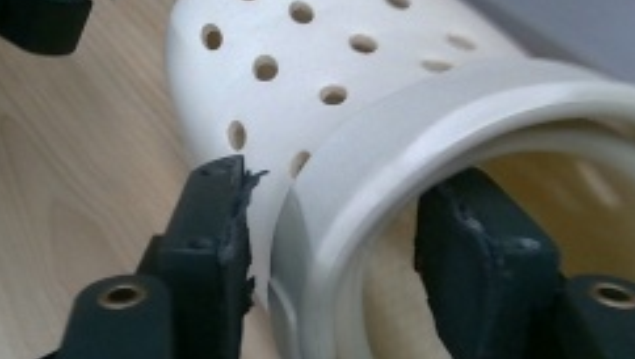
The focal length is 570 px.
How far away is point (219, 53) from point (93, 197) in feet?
0.334

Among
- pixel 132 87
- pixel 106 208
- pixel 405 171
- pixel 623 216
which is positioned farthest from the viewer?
pixel 132 87

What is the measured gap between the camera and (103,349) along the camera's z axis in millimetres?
60

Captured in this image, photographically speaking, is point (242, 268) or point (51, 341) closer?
point (242, 268)

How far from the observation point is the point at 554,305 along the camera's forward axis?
7.5 cm

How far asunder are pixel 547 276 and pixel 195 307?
0.149 feet

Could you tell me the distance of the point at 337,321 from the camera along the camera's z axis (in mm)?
89

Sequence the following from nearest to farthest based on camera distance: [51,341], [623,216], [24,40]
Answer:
[623,216] < [24,40] < [51,341]

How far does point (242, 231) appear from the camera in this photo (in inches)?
3.39

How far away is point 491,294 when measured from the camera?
75mm

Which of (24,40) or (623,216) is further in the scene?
(24,40)

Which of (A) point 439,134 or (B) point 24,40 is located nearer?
(A) point 439,134

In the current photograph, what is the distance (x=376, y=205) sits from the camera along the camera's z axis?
3.31 inches

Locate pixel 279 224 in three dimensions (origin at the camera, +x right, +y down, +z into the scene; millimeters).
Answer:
(-7, 8, 98)

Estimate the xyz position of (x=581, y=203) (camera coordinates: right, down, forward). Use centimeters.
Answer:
(5.0, 0.4, 11.2)

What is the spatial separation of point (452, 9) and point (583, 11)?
0.250ft

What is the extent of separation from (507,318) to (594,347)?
0.043 ft

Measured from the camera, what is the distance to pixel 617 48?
19.7 centimetres

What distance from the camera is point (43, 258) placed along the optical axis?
0.693 ft

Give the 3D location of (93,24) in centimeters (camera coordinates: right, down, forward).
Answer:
(-10.7, -7.4, 26.6)

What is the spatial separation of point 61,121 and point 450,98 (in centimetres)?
20.1

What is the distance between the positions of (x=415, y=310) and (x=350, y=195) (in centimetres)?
10.3

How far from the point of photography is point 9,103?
25.2 cm
